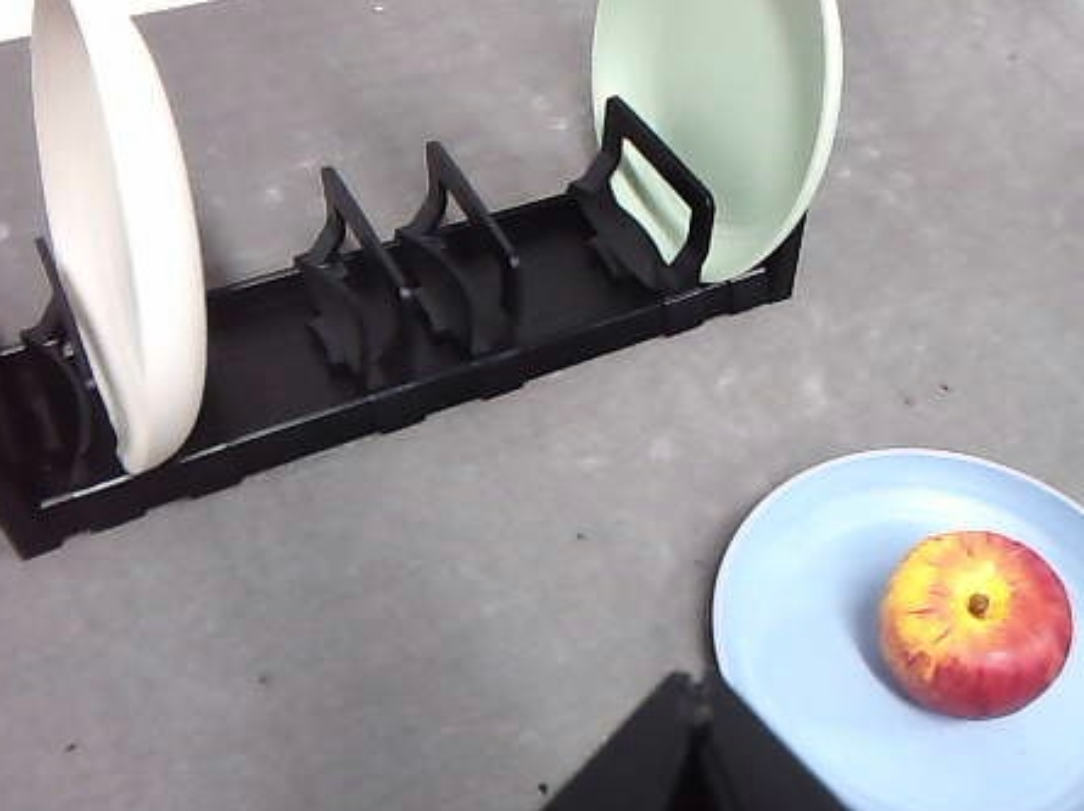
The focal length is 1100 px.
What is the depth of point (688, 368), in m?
0.579
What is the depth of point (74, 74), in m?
0.471
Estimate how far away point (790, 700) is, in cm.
45.6
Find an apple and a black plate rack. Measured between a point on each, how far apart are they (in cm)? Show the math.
Apple: pixel (975, 605), depth ≈ 43.3 cm
Black plate rack: pixel (369, 337), depth ≈ 54.0 cm
Offset in the image plane ≈ 29.4 cm
Depth offset = 54.0 - 43.3 = 10.7 cm
Total distance = sqrt(offset in the image plane^2 + depth offset^2) = sqrt(29.4^2 + 10.7^2) = 31.3 cm
